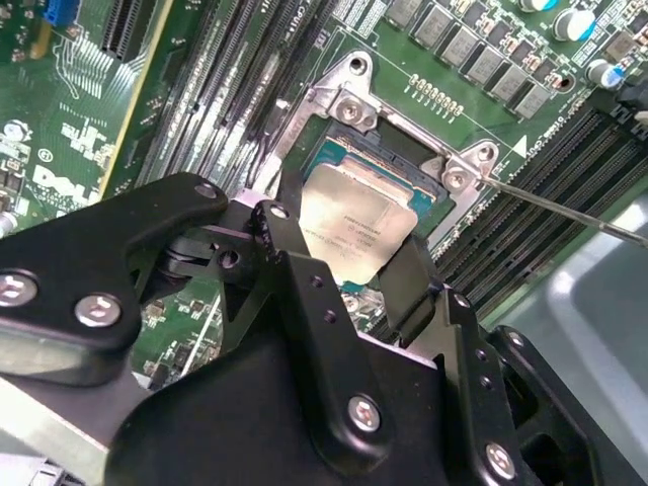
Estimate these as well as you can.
The spot at [329, 397] lies at roughly 0.063 metres from the camera.
Of the spot at [356, 137] and the spot at [464, 419], the one nearer the lens is the spot at [464, 419].
The spot at [332, 48] and the spot at [367, 404] differ in depth, and the closer of them is the spot at [367, 404].
Of the spot at [323, 120] and the spot at [501, 301], the one sitting further away is the spot at [501, 301].
As the crow flies, the spot at [501, 301] to the spot at [367, 404] is 0.138 metres.
Measured point to point, the spot at [356, 137] and the spot at [332, 48] are 0.030 metres apart.
